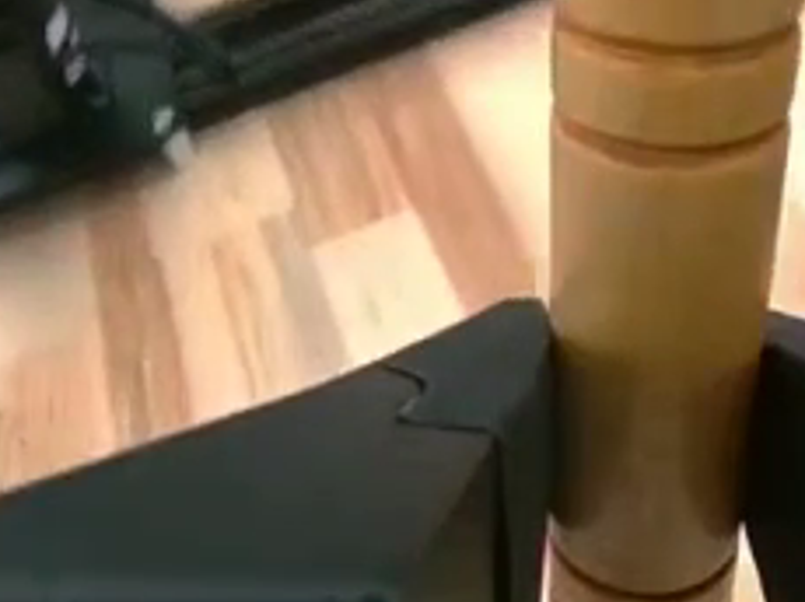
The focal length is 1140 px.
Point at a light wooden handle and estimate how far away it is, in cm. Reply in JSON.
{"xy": [684, 127], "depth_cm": 7.8}
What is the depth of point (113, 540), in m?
0.043
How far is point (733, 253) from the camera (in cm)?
8.4
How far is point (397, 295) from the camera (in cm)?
42.9
